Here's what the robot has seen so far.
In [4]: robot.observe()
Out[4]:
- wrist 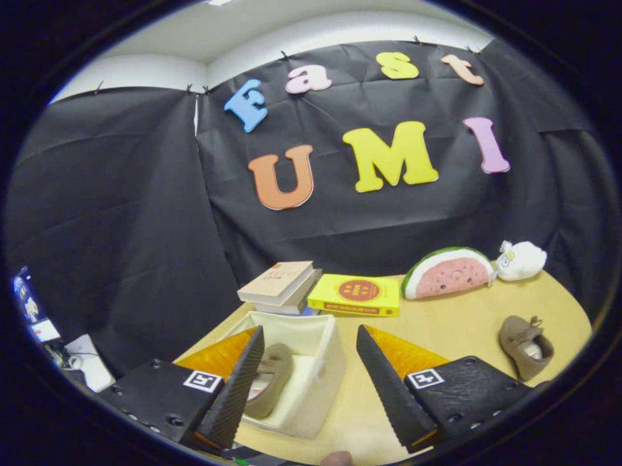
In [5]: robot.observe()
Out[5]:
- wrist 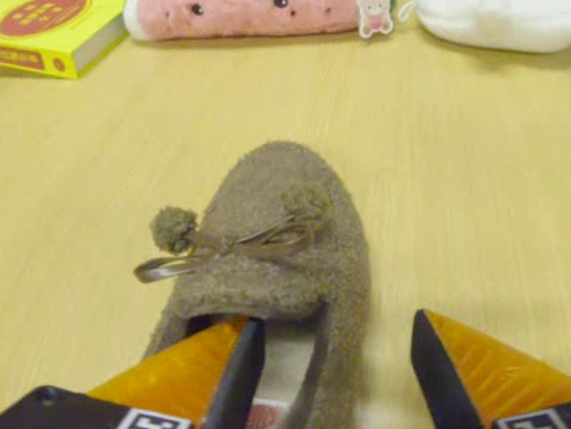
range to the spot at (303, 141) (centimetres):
31.6
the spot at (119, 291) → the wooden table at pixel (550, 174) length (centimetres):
30.0
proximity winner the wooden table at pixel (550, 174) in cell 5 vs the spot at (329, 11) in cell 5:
wooden table at pixel (550, 174) in cell 5
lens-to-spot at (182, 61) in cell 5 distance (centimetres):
43.2
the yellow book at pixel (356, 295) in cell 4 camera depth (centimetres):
58.2
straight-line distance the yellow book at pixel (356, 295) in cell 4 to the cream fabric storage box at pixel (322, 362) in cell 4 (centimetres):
36.5
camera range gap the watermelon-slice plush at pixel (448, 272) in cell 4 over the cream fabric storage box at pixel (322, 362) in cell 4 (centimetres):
26.9
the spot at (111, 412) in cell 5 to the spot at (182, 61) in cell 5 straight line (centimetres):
43.1
